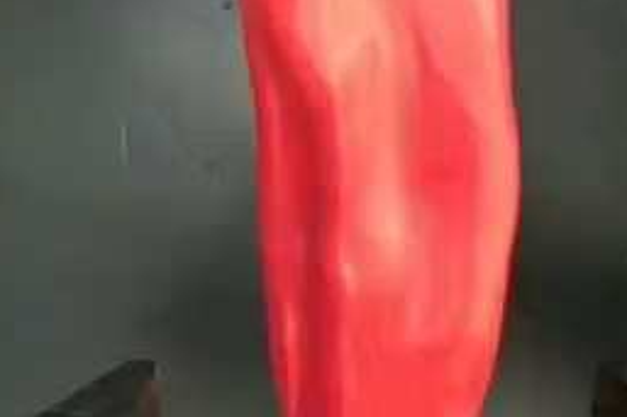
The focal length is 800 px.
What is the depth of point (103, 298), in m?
0.149
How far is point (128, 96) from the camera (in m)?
0.145
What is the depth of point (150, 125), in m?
0.145
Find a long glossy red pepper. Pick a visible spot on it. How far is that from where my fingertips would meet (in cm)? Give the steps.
Where the fingertips would meet: at (400, 403), depth ≈ 10.9 cm
Long glossy red pepper: at (376, 201), depth ≈ 11.0 cm
Forward = object depth - fingertip depth = 11.0 - 10.9 = 0.1 cm
Right of the fingertips ≈ -0.3 cm
Down from the fingertips ≈ -2.8 cm
Total distance = √(forward² + right² + down²) = √(0.1² + (-0.3)² + (-2.8)²) = 2.8 cm
